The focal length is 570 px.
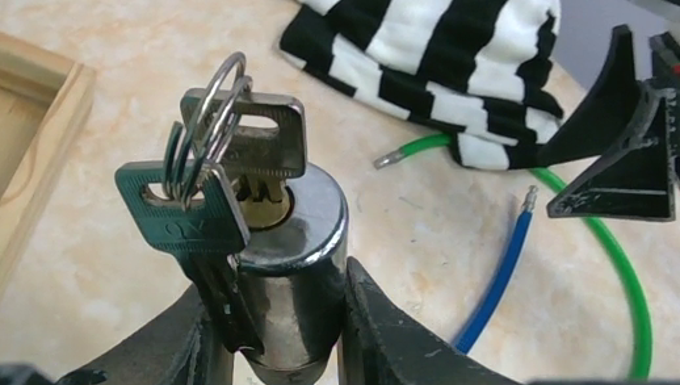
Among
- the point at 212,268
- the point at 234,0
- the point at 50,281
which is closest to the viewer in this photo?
the point at 212,268

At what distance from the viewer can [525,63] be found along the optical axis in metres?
0.630

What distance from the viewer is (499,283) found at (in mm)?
521

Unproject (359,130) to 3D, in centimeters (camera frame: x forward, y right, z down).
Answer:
(54.7, 1.6, -5.9)

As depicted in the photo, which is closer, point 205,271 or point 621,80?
point 205,271

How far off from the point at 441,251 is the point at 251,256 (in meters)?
0.432

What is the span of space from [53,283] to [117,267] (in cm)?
4.2

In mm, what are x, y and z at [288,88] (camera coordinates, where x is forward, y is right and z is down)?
(533, -50, -97)

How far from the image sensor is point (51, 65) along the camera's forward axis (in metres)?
0.373

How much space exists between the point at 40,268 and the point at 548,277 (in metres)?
0.444

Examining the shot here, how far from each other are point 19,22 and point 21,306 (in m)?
0.242

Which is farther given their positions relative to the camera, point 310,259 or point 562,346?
point 562,346

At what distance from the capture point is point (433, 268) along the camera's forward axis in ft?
1.643

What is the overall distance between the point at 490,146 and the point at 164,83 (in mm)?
321

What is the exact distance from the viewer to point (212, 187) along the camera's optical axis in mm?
81

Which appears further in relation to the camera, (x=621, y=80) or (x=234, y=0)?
(x=234, y=0)

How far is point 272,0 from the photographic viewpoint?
0.588 m

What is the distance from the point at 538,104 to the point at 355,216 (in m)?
0.253

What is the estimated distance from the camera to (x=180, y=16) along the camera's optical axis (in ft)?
1.706

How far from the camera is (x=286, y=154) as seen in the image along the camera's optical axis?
97mm

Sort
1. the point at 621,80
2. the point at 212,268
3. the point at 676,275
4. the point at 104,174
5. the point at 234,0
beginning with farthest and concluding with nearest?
1. the point at 676,275
2. the point at 234,0
3. the point at 621,80
4. the point at 104,174
5. the point at 212,268

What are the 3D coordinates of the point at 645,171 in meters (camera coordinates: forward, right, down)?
(0.398, 0.203, -0.014)

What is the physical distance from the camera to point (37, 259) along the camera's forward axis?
35.6 centimetres
